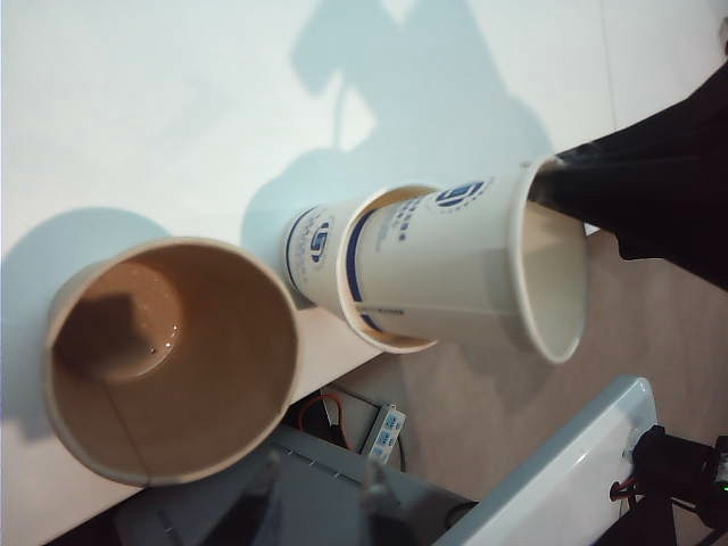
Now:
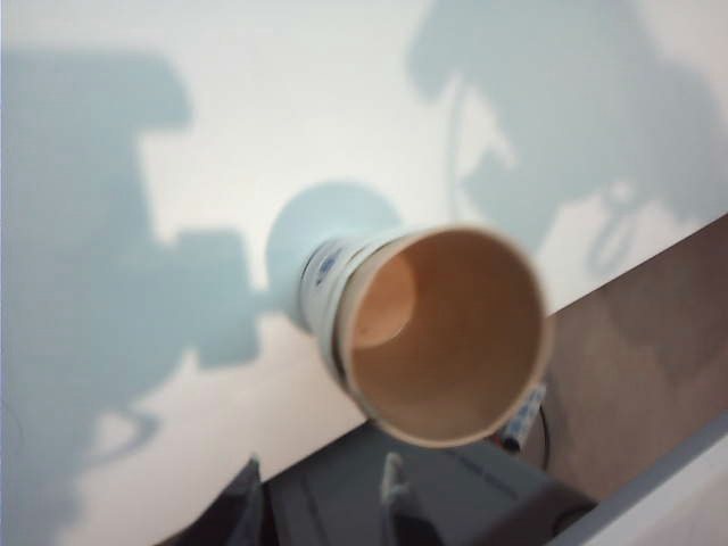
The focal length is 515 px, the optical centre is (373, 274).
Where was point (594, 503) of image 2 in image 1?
[473, 501]
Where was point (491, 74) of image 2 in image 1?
[435, 78]
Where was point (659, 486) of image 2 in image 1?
[539, 467]
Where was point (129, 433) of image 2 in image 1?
hidden
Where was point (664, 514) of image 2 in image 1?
[545, 493]
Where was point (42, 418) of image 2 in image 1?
out of view
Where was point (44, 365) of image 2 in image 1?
out of view
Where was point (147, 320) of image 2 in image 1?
hidden
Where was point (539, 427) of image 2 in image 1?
[398, 456]
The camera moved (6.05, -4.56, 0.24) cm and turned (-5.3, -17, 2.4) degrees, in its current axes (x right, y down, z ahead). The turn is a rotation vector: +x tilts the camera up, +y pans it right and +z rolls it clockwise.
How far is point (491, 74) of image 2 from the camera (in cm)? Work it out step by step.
In image 1: (435, 78)
Lens distortion: small
Without the rotation = (435, 78) rotated by (5.3, 17, -2.4) degrees = (597, -5)
Parallax in x = 597 - 491 = 106 px
Pixels from centre = 597 - 373 = 224 px
Depth = (focal length * move right - pixels from centre * move ahead) / parallax = (515 * 6.05 - 224 * 0.24) / 106 = (3115.75 - 53.76) / 106 = 3061.99 / 106 = 28.9 cm
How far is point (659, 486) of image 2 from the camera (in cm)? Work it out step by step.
In image 1: (539, 467)
Lens distortion: small
Without the rotation = (539, 467) rotated by (5.3, 17, -2.4) degrees = (731, 429)
Parallax in x = 731 - 659 = 72 px
Pixels from centre = 731 - 373 = 358 px
Depth = (focal length * move right - pixels from centre * move ahead) / parallax = (515 * 6.05 - 358 * 0.24) / 72 = (3115.75 - 85.92) / 72 = 3029.83 / 72 = 42.1 cm
